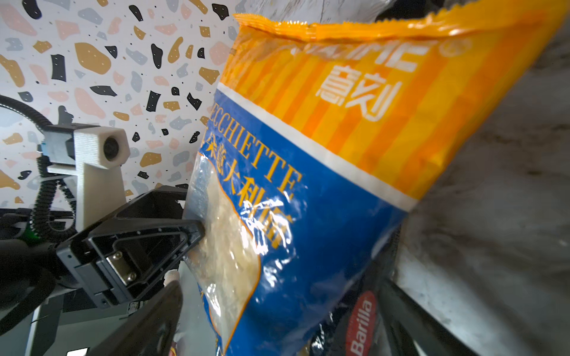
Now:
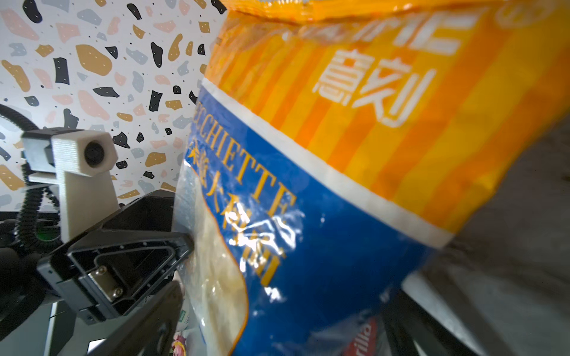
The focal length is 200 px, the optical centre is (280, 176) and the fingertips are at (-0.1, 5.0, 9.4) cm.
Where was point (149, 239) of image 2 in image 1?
[164, 226]
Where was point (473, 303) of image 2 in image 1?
[459, 280]
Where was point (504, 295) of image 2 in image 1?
[483, 271]
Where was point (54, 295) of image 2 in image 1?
[61, 285]
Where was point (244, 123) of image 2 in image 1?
[259, 119]
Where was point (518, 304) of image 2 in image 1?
[495, 277]
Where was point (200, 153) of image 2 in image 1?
[217, 146]
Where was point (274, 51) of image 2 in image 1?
[284, 63]
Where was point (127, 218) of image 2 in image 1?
[137, 210]
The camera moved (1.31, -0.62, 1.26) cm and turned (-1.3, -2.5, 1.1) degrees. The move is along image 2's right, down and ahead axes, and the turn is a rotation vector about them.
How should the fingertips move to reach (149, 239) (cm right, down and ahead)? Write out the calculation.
Same point in image 1: (164, 226)
Lens distortion: small
Corrected for the turn = (164, 226) rotated by (1.3, 2.5, -1.1) degrees = (177, 222)
Parallax in x = 177 - 149 = 28 px
Pixels from centre = 177 - 280 = -103 px
Depth = (focal length × move right - pixels from centre × move ahead) / parallax = (200 × 1.31 - (-103) × 1.26) / 28 = (262 - (-129.78)) / 28 = 391.78 / 28 = 14.0 cm
Right of the camera ≈ -9.1 cm
Down from the camera ≈ 4.2 cm
Offset = (right, down, depth) - fingertips = (-9.1, 4.2, 14.0) - (-0.1, 5.0, 9.4) = (-9.0, -0.8, 4.6) cm
Between the fingers? no
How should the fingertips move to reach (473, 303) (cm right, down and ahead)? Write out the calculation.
Same point in image 1: (459, 280)
Lens distortion: small
Corrected for the turn = (459, 280) rotated by (1.3, 2.5, -1.1) degrees = (475, 275)
Parallax in y = 275 - 303 = -28 px
Pixels from centre = 275 - 176 = 99 px
Depth = (focal length × move down - pixels from centre × move ahead) / parallax = (200 × (-0.62) - 99 × 1.26) / (-28) = (-124 - 124.74) / (-28) = -248.74 / (-28) = 8.9 cm
Right of the camera ≈ 8.6 cm
Down from the camera ≈ 5.3 cm
Offset = (right, down, depth) - fingertips = (8.6, 5.3, 8.9) - (-0.1, 5.0, 9.4) = (8.7, 0.3, -0.5) cm
Between the fingers? no
